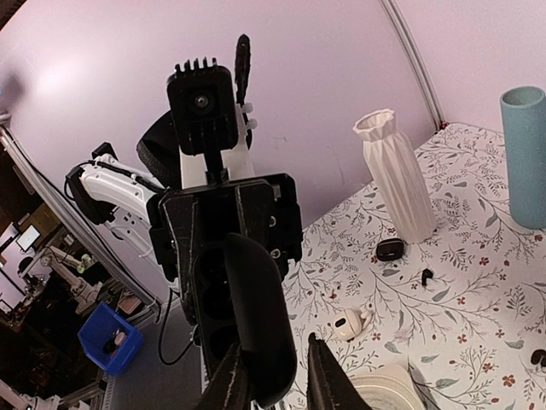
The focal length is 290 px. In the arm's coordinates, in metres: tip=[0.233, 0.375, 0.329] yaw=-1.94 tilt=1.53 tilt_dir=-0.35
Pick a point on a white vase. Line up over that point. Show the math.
White vase: pixel (389, 155)
Spot straight below the gripper: below the picture
Error right in the picture ≈ 0.127 m
Error up in the picture ≈ 0.333 m
Picture right, in the arm's axes = (cos(yaw), sin(yaw)) = (cos(-1.94), sin(-1.94)) = (-0.361, -0.933)
Picture up, in the arm's axes = (-sin(yaw), cos(yaw)) = (0.933, -0.361)
Move = error right × picture right + error up × picture up = 0.127 × (-0.361, -0.933) + 0.333 × (0.933, -0.361) = (0.265, -0.239) m
Goal = tip + move = (0.233, 0.375) + (0.265, -0.239) = (0.498, 0.136) m
Length of the move = √(0.265² + (-0.239)²) = 0.357 m
Already lined up (within 0.02 m)? 0.357 ≥ 0.02, so no
